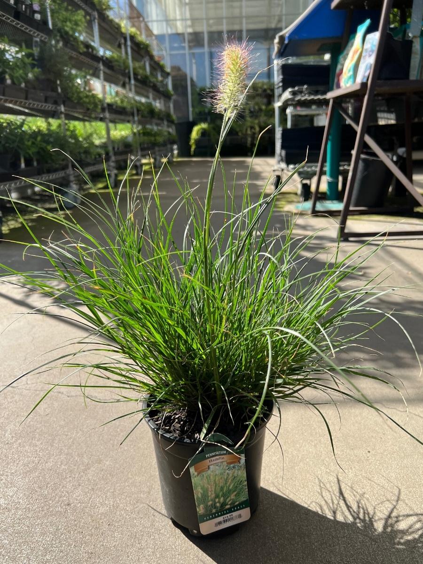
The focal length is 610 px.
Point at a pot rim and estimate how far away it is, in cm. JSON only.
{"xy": [186, 440], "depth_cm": 84.9}
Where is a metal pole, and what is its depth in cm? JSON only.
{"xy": [105, 103], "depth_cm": 453.1}
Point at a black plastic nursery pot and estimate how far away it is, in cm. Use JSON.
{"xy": [182, 477], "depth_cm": 88.9}
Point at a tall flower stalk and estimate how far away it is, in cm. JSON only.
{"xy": [228, 107], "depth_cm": 78.7}
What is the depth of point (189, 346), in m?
0.894
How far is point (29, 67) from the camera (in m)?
2.953
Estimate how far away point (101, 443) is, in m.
1.157
